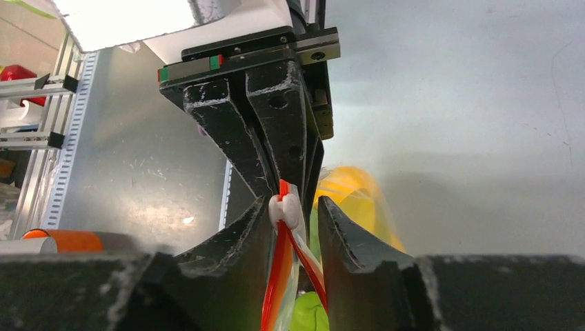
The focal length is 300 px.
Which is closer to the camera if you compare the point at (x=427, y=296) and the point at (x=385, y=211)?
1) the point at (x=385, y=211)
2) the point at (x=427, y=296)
2
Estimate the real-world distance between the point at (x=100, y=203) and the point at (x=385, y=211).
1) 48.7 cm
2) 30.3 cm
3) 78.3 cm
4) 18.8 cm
1
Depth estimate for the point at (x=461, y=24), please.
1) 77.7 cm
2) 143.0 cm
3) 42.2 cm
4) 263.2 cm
3
